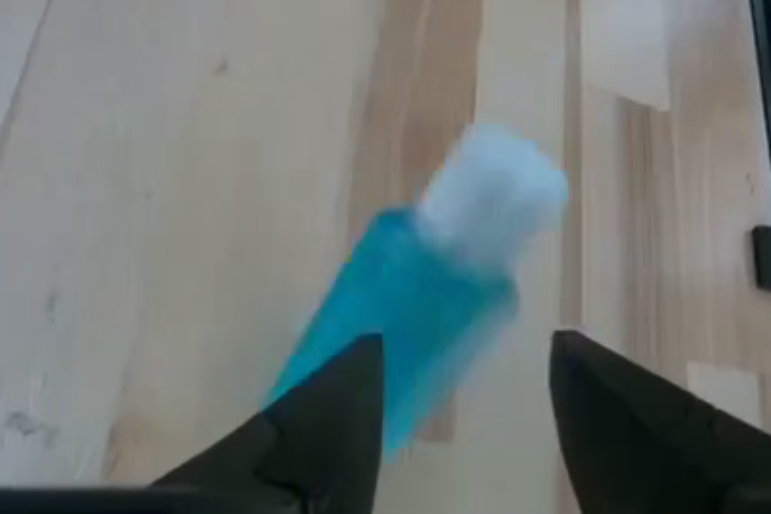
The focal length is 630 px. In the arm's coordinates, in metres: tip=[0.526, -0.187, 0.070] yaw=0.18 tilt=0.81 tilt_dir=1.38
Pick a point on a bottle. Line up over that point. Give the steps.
Bottle: pixel (424, 288)
Spot straight below the gripper: (362, 408)
Error right in the image ≈ -0.010 m (as if seen from straight overhead; perspective puts the point's pixel right of the landing spot)
Error up in the image ≈ 0.011 m
Image right, in the arm's axes = (cos(yaw), sin(yaw)) = (cos(0.18), sin(0.18)) = (0.984, 0.179)
Image up, in the arm's axes = (-sin(yaw), cos(yaw)) = (-0.179, 0.984)
Move = error right × image right + error up × image up = -0.010 × (0.984, 0.179) + 0.011 × (-0.179, 0.984) = (-0.012, 0.009) m
New position = tip + move = (0.526, -0.187) + (-0.012, 0.009) = (0.514, -0.178) m
Distance to move = √((-0.012)² + 0.009²) = 0.015 m
Lined up before moving (within 0.02 m)? 0.015 < 0.02, so yes
